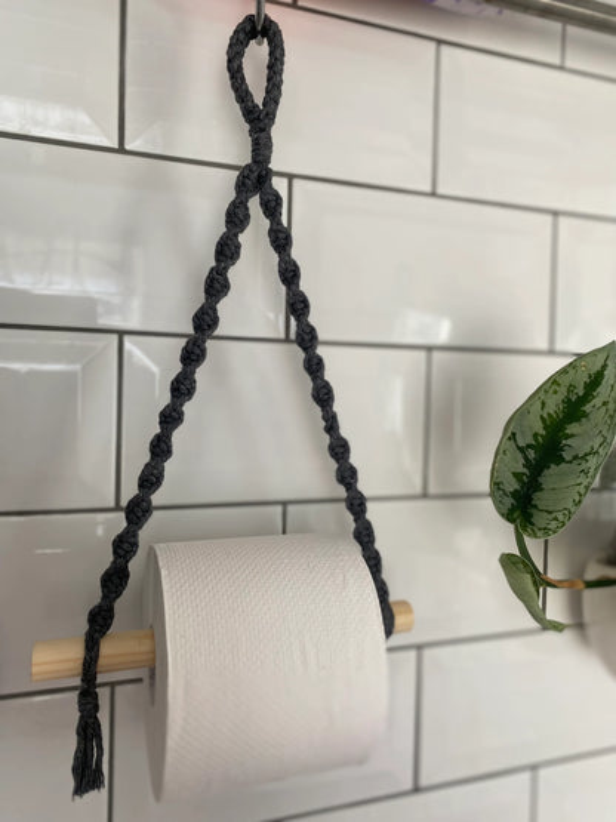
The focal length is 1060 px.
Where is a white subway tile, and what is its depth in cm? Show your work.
Location: (271, 794)
Edges: (114, 788), (410, 750)
Size in the image = sqrt((410 - 114)^2 + (788 - 750)^2) = 298 px
Real size ≈ 14.5 cm
Depth = focal length * real size / size in the image = 1060 * 14.5 / 298 = 51.6 cm
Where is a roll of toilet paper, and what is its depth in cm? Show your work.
Location: (259, 662)
Edges: (191, 796), (325, 538)
Size in the image = sqrt((325 - 191)^2 + (796 - 538)^2) = 291 px
Real size ≈ 11.7 cm
Depth = focal length * real size / size in the image = 1060 * 11.7 / 291 = 42.6 cm
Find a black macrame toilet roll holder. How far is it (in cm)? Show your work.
Location: (187, 388)
Edges: (98, 785), (276, 27)
Size in the image = sqrt((276 - 98)^2 + (785 - 27)^2) = 779 px
Real size ≈ 33.1 cm
Depth = focal length * real size / size in the image = 1060 * 33.1 / 779 = 45.0 cm
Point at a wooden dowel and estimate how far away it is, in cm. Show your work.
Location: (129, 649)
Edges: (34, 664), (413, 616)
Size in the image = sqrt((413 - 34)^2 + (664 - 616)^2) = 382 px
Real size ≈ 15.5 cm
Depth = focal length * real size / size in the image = 1060 * 15.5 / 382 = 43.0 cm
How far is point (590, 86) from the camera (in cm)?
57.0
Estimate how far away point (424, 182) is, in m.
0.531
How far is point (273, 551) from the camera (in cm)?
45.0
